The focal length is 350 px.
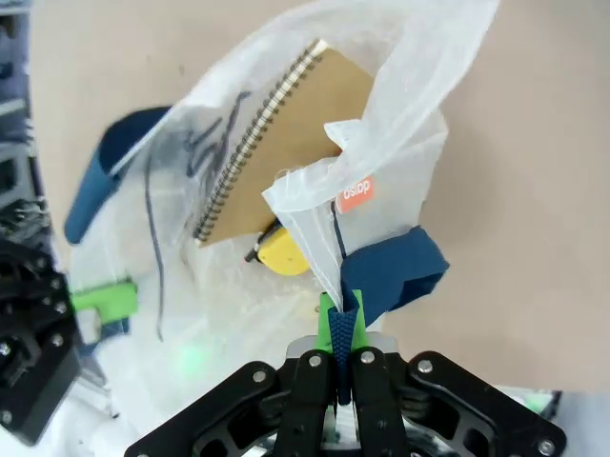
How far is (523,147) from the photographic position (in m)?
0.323

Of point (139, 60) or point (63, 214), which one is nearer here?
point (139, 60)

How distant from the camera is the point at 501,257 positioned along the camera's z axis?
384mm

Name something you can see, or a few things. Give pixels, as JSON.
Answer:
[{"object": "notebook", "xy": [277, 143]}]

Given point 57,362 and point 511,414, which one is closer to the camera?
point 511,414

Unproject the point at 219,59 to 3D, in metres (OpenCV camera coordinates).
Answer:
(-0.101, -0.207, 0.364)

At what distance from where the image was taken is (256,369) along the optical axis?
10.1 cm

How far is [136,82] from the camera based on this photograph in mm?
396

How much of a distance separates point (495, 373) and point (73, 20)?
863 millimetres

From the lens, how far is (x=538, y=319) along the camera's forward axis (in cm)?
40.5

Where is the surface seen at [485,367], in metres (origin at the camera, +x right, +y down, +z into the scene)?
(0.279, 0.207, 0.460)

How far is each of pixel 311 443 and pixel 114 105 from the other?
498 mm

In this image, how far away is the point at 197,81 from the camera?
1.248 feet

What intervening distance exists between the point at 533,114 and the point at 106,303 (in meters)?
0.418

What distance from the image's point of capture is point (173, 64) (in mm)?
376

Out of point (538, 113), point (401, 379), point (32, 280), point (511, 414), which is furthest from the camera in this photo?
point (538, 113)

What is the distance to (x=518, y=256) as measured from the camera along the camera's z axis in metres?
0.377

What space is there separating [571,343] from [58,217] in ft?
2.994
